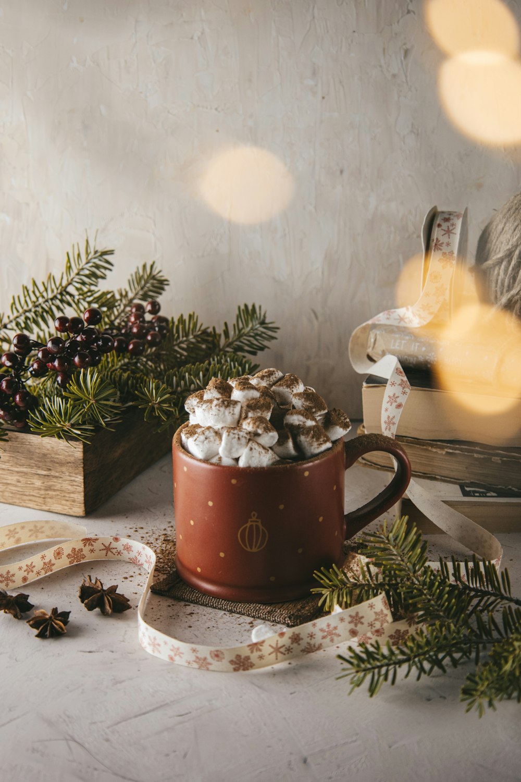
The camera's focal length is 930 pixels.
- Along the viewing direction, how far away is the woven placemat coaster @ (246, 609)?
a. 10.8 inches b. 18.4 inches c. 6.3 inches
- b.
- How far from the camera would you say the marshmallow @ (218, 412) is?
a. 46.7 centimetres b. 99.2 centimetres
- a.
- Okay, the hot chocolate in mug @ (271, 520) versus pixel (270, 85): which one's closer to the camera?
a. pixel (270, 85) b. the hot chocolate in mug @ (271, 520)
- b.
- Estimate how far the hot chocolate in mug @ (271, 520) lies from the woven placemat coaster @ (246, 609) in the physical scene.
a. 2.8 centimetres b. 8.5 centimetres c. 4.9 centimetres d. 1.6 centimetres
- c.
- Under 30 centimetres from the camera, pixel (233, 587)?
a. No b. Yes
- a.
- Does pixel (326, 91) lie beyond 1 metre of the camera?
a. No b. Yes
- a.
